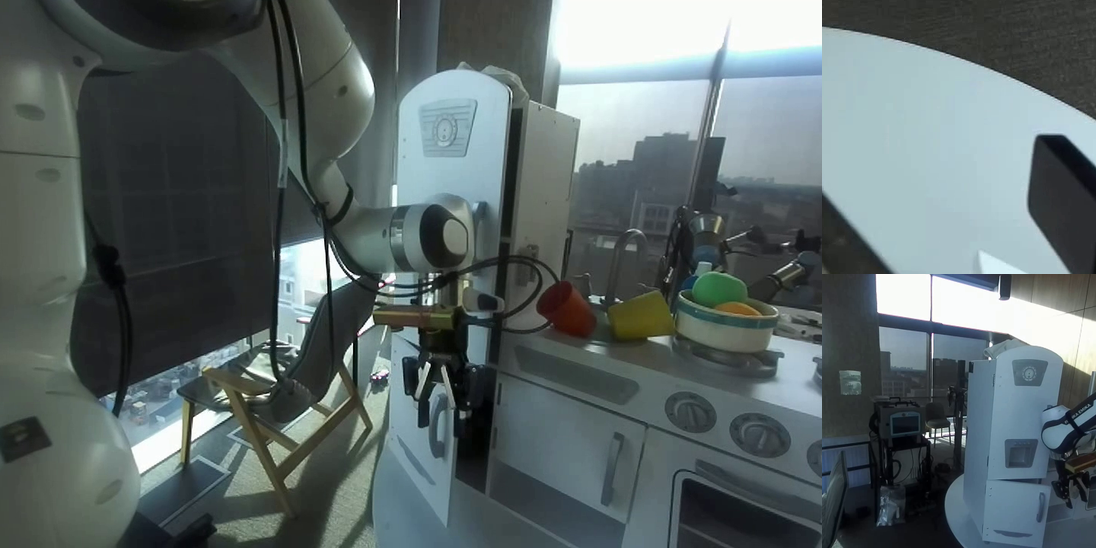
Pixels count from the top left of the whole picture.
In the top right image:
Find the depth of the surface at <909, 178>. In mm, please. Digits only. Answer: 500
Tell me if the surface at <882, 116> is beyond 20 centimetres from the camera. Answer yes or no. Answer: yes
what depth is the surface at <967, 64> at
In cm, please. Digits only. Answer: 49.2
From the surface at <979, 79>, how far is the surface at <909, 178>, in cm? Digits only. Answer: 8.7
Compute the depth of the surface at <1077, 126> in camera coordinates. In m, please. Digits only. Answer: 0.497
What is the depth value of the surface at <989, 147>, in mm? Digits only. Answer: 498
